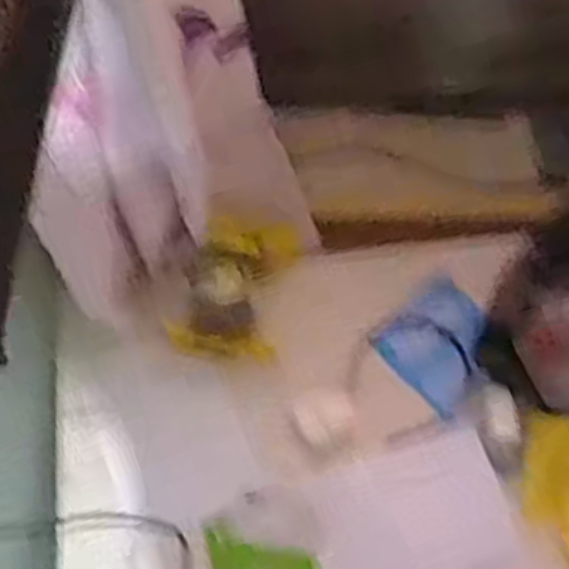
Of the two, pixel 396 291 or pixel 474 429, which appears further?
pixel 396 291

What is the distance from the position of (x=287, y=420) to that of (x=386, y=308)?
178 millimetres

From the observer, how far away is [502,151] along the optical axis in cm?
111.7

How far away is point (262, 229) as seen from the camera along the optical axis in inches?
40.73

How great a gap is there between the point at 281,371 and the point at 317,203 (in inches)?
7.90

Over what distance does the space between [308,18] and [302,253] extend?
267mm

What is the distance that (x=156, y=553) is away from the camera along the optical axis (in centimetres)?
92.8

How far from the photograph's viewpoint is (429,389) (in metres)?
0.981

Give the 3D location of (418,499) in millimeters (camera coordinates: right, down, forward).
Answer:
(142, 228, 946)

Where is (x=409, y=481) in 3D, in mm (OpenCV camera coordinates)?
(133, 210, 950)

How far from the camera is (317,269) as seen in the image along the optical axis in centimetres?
105.2

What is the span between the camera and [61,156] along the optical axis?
801 millimetres

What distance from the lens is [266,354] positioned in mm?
1020

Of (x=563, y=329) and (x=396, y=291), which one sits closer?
(x=563, y=329)

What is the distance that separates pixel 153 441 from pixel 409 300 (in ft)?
1.081

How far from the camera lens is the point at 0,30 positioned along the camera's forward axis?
0.494 meters

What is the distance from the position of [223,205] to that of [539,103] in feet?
1.178

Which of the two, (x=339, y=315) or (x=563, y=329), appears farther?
(x=339, y=315)

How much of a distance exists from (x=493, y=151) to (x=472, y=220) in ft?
0.491

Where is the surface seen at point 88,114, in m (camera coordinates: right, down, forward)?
(-0.165, -0.144, 0.775)

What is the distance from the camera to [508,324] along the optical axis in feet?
3.073
